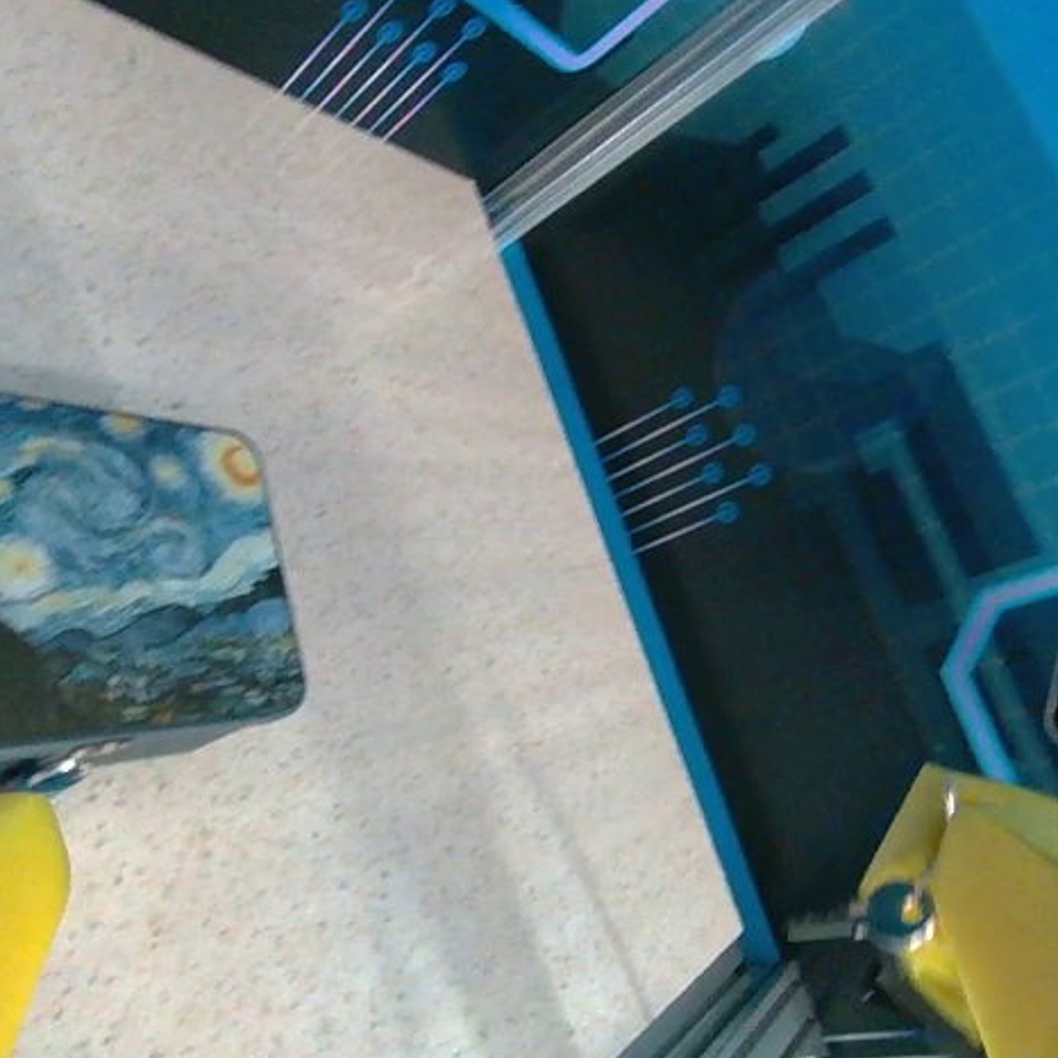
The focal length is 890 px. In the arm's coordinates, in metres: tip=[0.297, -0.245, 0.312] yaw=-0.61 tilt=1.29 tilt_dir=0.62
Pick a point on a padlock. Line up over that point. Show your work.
Padlock: pixel (51, 770)
Where the gripper would land: left of the image
Offset right in the image ≈ 0.049 m
Offset up in the image ≈ 0.090 m
Image right, in the arm's axes = (cos(yaw), sin(yaw)) = (cos(-0.61), sin(-0.61)) = (0.820, -0.573)
Image up, in the arm's axes = (-sin(yaw), cos(yaw)) = (0.573, 0.820)
Move = offset right × image right + offset up × image up = 0.049 × (0.820, -0.573) + 0.090 × (0.573, 0.820) = (0.092, 0.046) m
Goal = tip + move = (0.297, -0.245) + (0.092, 0.046) = (0.389, -0.199) m
Distance to move = √(0.092² + 0.046²) = 0.103 m
Lined up before the move (within 0.02 m)? 0.103 ≥ 0.02, so no
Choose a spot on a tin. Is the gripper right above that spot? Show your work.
Tin: pixel (32, 580)
Where the gripper would land: left of the image
Offset right in the image ≈ 0.009 m
Offset up in the image ≈ 0.136 m
Image right, in the arm's axes = (cos(yaw), sin(yaw)) = (cos(-0.61), sin(-0.61)) = (0.820, -0.573)
Image up, in the arm's axes = (-sin(yaw), cos(yaw)) = (0.573, 0.820)
Move = offset right × image right + offset up × image up = 0.009 × (0.820, -0.573) + 0.136 × (0.573, 0.820) = (0.085, 0.106) m
Goal = tip + move = (0.297, -0.245) + (0.085, 0.106) = (0.382, -0.139) m
Distance to move = √(0.085² + 0.106²) = 0.136 m
Lined up (within 0.02 m)? 0.136 ≥ 0.02, so no
